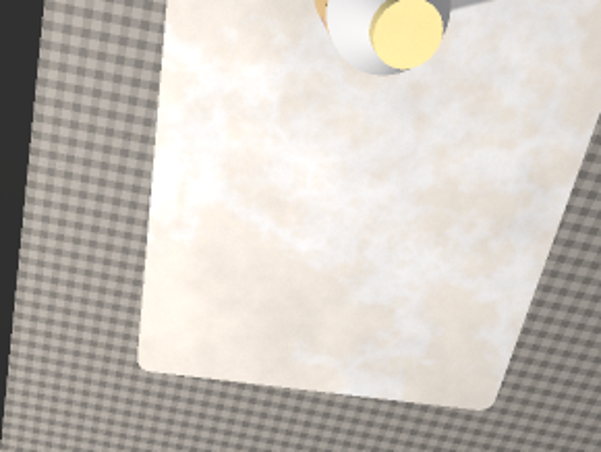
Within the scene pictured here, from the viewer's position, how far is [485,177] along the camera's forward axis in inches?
23.01

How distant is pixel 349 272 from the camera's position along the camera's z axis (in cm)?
60.6

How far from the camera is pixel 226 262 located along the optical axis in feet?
1.955

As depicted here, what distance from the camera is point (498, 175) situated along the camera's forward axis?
585 millimetres

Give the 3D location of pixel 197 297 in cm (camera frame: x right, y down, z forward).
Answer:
(-7.8, 5.4, 60.6)

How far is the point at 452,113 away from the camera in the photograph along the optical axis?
56.5cm

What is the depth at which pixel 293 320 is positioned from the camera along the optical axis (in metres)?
0.620

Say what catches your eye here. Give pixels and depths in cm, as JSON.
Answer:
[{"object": "bottle", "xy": [380, 3], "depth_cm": 39.1}]

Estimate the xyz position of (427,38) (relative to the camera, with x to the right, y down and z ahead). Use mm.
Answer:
(54, -82, 378)

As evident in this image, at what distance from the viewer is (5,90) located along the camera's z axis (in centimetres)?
136.1

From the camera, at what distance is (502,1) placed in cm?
53.9
